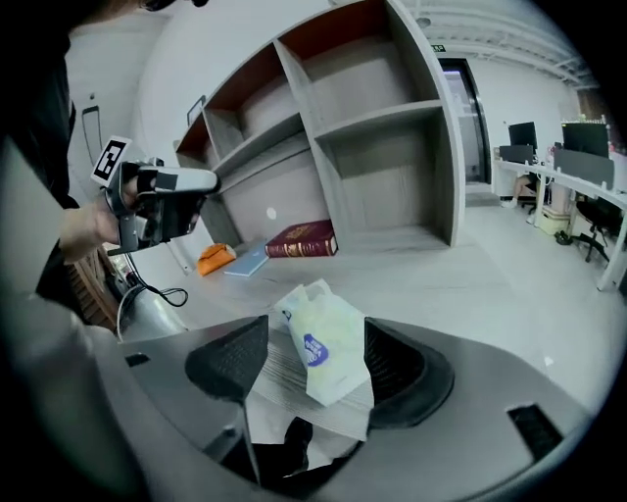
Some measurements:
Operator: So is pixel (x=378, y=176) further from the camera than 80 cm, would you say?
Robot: No.
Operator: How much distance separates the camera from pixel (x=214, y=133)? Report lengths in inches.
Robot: 13.6 in.
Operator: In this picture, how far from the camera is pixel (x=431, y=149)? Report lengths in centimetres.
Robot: 25.9 cm.
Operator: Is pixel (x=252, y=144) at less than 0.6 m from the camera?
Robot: Yes.
